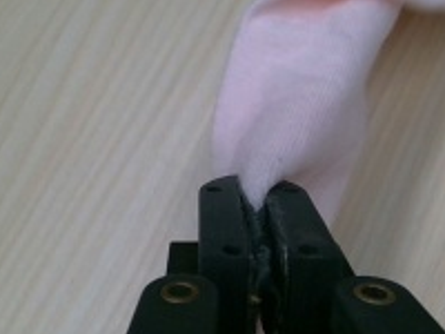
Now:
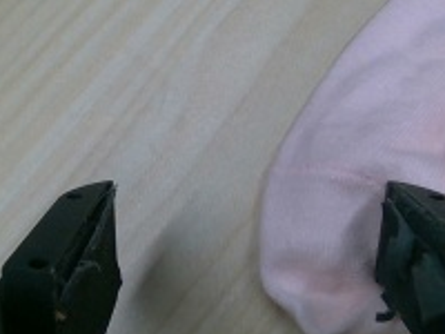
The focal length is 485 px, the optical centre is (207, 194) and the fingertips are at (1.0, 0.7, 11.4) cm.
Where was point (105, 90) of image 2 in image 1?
[154, 189]
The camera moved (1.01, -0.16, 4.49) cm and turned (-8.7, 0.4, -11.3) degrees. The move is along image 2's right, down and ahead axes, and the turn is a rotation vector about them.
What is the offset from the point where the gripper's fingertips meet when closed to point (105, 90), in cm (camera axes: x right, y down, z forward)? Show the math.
Match in image 1: (154, 189)
Lens distortion: small
Corrected for the turn = (154, 189) rotated by (8.7, -0.4, 11.3) degrees = (159, 104)
Shift in x = 159 − 105 = 54 px
Pixels from centre = 159 − 207 = -48 px
Depth = (focal length × move right − pixels from centre × move ahead) ÷ shift = (485 × 1.01 − (-48) × 4.49) ÷ 54 = (489.85 − (-215.52)) ÷ 54 = 705.37 ÷ 54 = 13.1 cm
Right of the camera = (x − centre x) × depth ÷ focal length = (105 − 207) × 13.1 ÷ 485 = -2.8 cm
Down from the camera = (y − centre y) × depth ÷ focal length = (90 − 194) × 13.1 ÷ 485 = -2.8 cm
From the fingertips = (right, down, depth) − fingertips = (-2.8, -2.8, 13.1) − (1.0, 0.7, 11.4) = (-3.8, -3.5, 1.7) cm
Between the fingers? no
